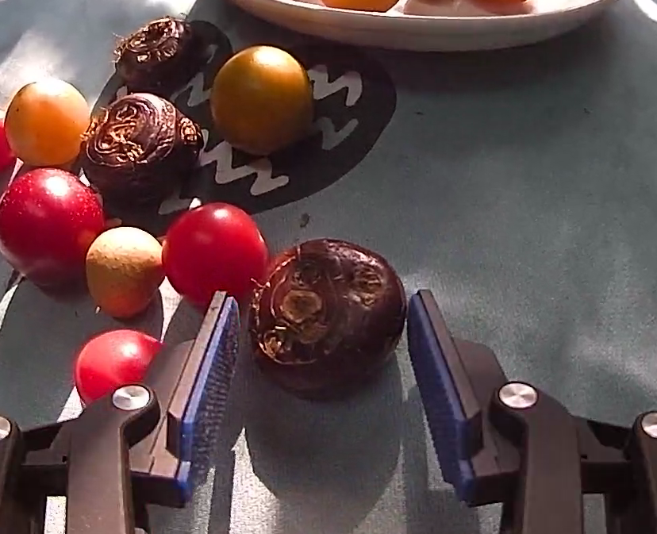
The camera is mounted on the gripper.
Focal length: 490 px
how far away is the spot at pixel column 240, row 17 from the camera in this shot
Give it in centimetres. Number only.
23

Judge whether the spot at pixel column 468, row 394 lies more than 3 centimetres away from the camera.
yep

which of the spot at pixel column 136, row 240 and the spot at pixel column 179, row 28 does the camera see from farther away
spot at pixel column 179, row 28

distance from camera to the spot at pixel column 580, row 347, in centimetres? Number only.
13

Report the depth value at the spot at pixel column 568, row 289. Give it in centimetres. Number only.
14

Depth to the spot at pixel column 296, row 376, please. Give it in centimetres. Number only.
12

